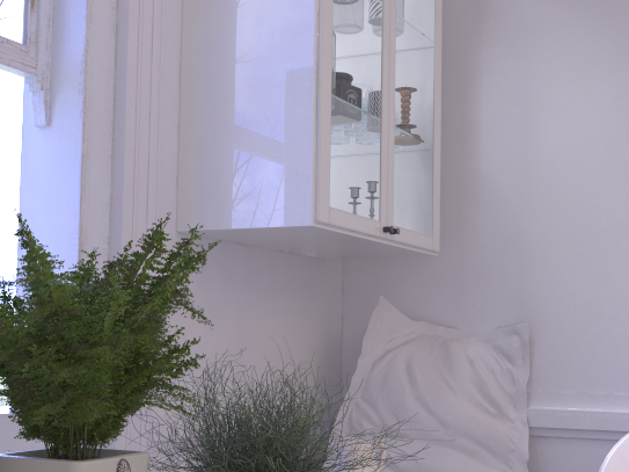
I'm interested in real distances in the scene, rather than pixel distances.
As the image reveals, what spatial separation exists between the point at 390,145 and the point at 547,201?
60 centimetres

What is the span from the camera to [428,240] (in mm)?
3043

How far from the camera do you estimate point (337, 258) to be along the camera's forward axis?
327cm

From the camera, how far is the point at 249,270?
2.90m

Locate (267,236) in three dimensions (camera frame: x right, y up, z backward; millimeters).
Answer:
(-122, -1, -2661)

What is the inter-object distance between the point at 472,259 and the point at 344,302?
0.46m

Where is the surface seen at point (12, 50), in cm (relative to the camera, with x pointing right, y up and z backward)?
(-66, 41, -231)

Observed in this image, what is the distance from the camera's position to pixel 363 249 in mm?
2980

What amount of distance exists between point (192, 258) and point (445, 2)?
6.87 feet

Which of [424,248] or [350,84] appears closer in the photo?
[350,84]

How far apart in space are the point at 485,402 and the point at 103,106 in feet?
4.67

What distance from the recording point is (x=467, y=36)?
10.8ft

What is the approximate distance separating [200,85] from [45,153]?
43 cm

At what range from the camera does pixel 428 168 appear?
3065 millimetres

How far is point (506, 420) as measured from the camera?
304cm

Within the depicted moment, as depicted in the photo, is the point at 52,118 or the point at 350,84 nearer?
the point at 52,118

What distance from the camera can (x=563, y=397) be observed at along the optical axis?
3.03 metres

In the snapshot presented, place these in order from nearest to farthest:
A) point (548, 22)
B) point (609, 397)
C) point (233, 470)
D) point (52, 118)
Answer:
1. point (233, 470)
2. point (52, 118)
3. point (609, 397)
4. point (548, 22)

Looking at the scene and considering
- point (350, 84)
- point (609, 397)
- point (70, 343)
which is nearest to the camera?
point (70, 343)

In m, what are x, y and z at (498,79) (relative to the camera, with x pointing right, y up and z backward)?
(0.58, 0.49, -3.24)

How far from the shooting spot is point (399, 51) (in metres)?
2.90

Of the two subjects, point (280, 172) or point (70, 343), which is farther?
point (280, 172)

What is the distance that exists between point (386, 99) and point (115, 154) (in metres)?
0.77
